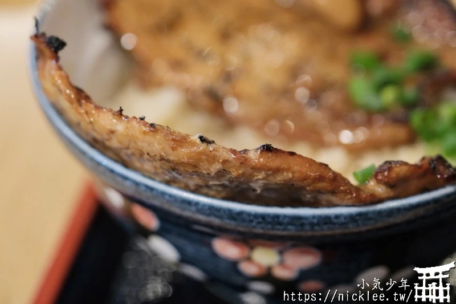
How far does pixel x=416, y=60 sit from the green onion piece at x=365, y=94?
roughly 0.020 m

How far does pixel x=416, y=183 sit from pixel x=89, y=226?
roughly 0.104 m

Am I right that the green onion piece at x=365, y=94 is closer to the camera than pixel x=416, y=183, or not?
no

Could you estimate how far pixel x=268, y=6 is from the camera?
roughly 0.198 m

Is the gap between the camera and pixel x=416, y=60 smaller than 0.085 m?
no

What's the distance to pixel x=89, y=226 from the camera position?
roughly 0.201 m

